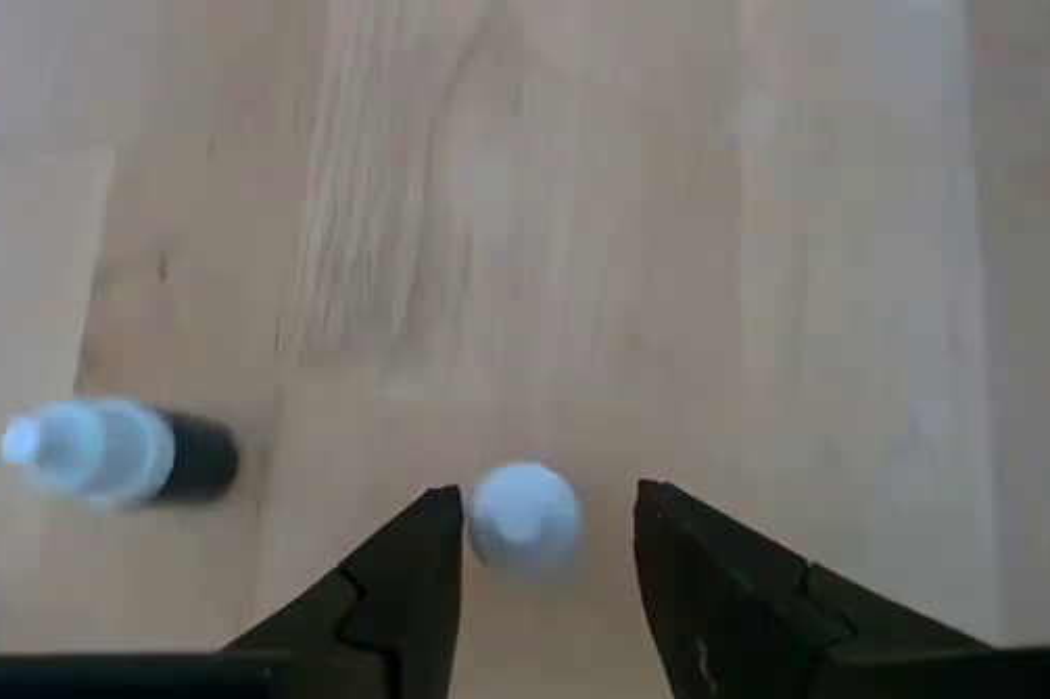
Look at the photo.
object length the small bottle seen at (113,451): 41 mm
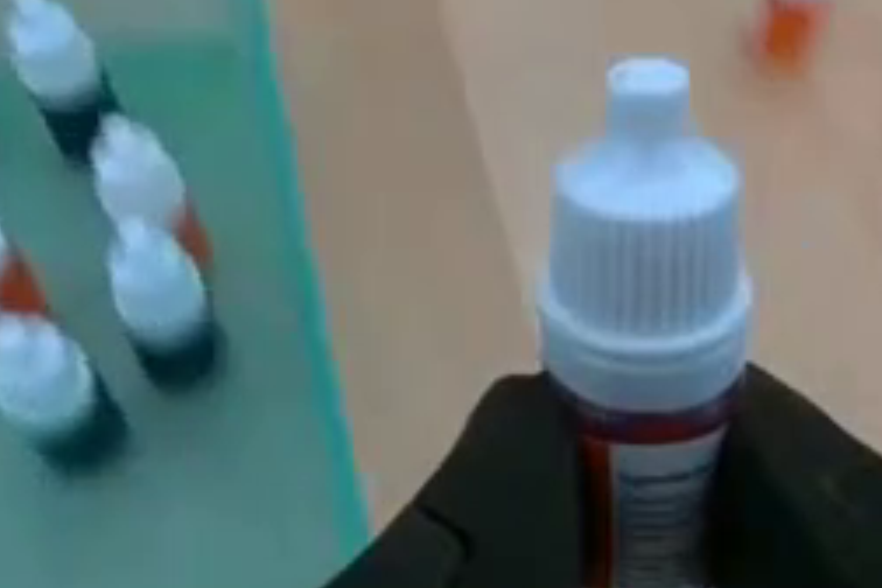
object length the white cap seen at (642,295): 28 mm
